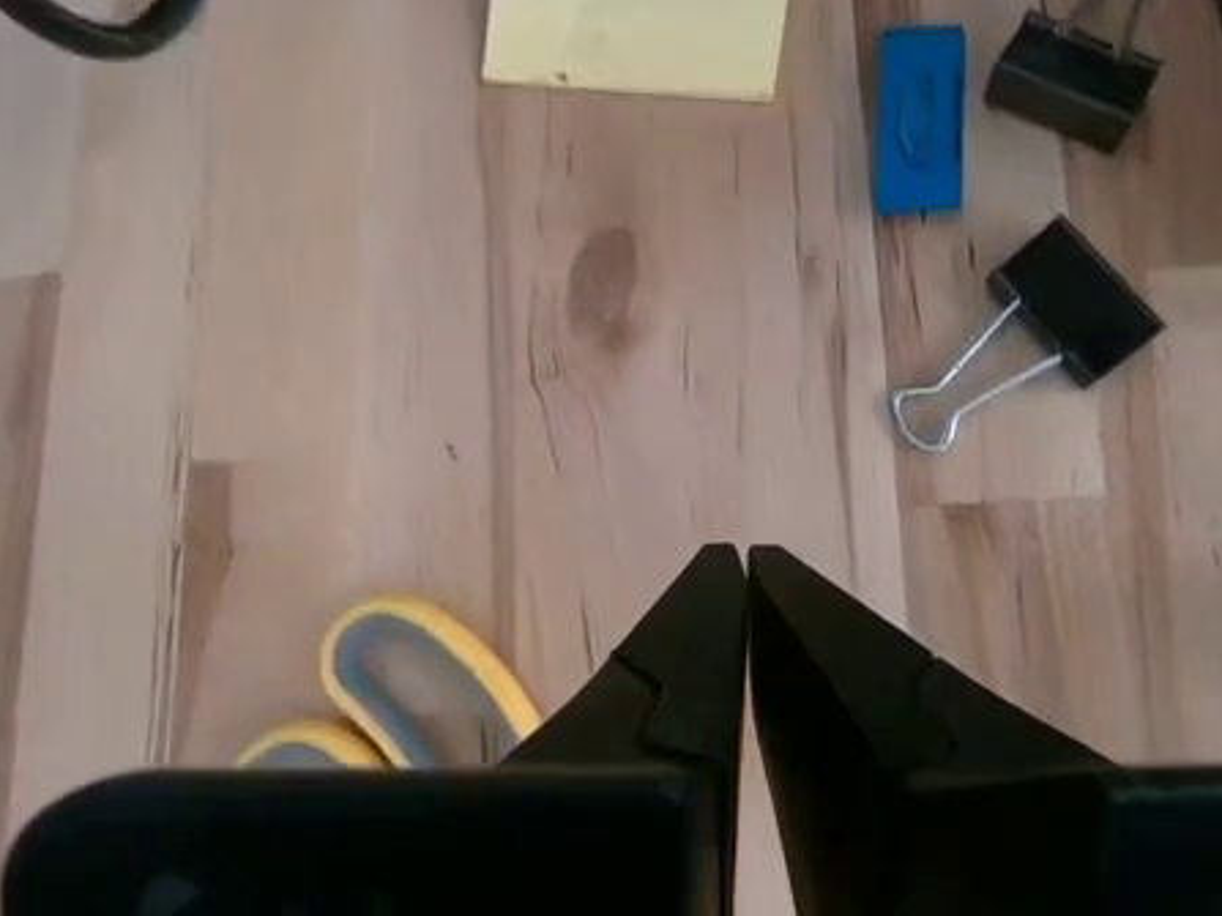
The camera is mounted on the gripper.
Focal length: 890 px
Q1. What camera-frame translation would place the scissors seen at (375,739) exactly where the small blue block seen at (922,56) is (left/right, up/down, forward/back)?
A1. right by 0.126 metres, up by 0.158 metres, forward by 0.009 metres

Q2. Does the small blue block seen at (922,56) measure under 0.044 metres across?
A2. yes

